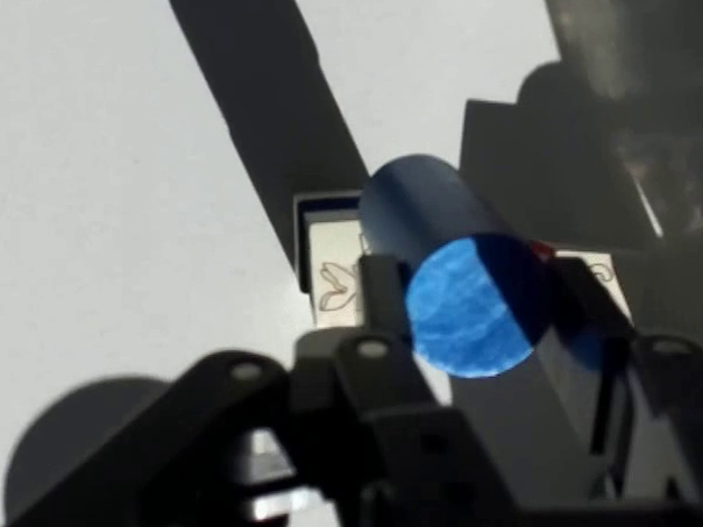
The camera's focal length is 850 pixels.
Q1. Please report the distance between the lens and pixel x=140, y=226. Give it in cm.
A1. 28.6 cm from the camera.

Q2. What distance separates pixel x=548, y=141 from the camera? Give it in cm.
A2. 29.6 cm or so.

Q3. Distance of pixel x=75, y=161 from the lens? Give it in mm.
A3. 280 mm from the camera.

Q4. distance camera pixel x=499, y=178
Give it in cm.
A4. Roughly 29.6 cm from the viewpoint.

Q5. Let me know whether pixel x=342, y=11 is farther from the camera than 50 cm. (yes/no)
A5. No

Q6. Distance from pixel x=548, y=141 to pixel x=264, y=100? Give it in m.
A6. ~0.099 m

